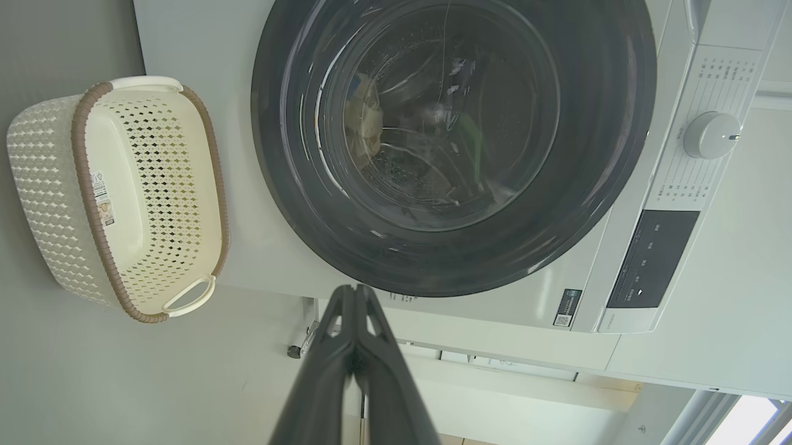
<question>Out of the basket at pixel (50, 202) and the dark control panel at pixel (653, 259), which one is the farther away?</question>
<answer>dark control panel</answer>
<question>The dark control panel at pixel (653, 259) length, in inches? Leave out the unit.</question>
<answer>5.7</answer>
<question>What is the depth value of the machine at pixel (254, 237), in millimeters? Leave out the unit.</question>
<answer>551</answer>
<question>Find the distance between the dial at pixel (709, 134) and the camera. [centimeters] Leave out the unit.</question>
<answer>37.4</answer>
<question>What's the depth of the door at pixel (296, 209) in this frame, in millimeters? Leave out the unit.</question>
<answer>470</answer>
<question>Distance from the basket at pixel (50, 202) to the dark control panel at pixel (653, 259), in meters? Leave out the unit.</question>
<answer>0.713</answer>
